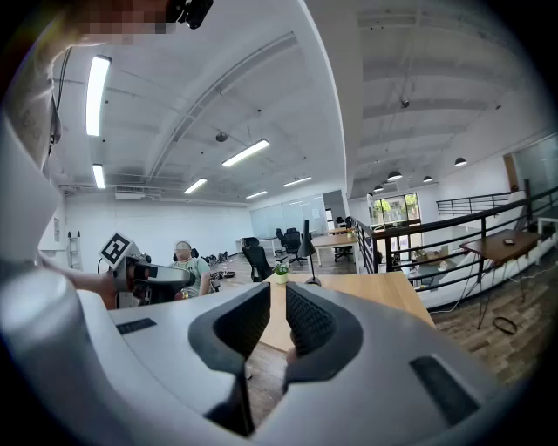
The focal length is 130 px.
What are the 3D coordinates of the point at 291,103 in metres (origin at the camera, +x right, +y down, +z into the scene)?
(0.249, -2.431, 2.192)

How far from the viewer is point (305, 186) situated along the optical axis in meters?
6.04

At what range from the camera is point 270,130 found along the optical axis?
9.780ft

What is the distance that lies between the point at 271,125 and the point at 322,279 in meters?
3.38

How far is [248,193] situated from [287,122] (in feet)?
15.27

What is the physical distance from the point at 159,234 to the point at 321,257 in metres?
5.61

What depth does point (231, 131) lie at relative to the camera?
2.74 metres

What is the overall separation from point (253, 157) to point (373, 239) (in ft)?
13.67

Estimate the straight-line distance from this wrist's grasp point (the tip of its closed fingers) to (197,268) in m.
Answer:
1.70

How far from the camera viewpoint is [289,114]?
99.14 inches

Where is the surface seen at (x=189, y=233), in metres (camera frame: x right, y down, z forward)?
(-3.654, 0.578, 4.694)

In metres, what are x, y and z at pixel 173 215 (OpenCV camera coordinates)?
(-4.127, -0.158, 4.254)

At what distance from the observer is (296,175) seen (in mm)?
5898

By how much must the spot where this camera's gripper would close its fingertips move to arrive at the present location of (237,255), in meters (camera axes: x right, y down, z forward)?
(-2.061, 1.718, 6.035)

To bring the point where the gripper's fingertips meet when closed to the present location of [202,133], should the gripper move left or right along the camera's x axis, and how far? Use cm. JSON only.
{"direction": "left", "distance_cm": 183.1}

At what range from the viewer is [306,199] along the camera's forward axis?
19.842ft

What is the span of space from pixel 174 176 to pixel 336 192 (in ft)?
21.83

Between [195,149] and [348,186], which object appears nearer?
[195,149]

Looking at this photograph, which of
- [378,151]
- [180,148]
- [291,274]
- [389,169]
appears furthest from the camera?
[389,169]

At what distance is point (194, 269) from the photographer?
1.35 m

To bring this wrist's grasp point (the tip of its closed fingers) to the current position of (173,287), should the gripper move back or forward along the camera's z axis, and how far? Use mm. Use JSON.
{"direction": "forward", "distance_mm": 77}

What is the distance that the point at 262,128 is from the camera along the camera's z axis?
9.406 feet

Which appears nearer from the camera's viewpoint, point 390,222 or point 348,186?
point 348,186

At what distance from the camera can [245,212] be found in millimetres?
6963

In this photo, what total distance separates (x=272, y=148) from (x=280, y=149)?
11.02 inches

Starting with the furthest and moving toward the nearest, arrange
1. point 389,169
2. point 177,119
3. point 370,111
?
1. point 389,169
2. point 370,111
3. point 177,119
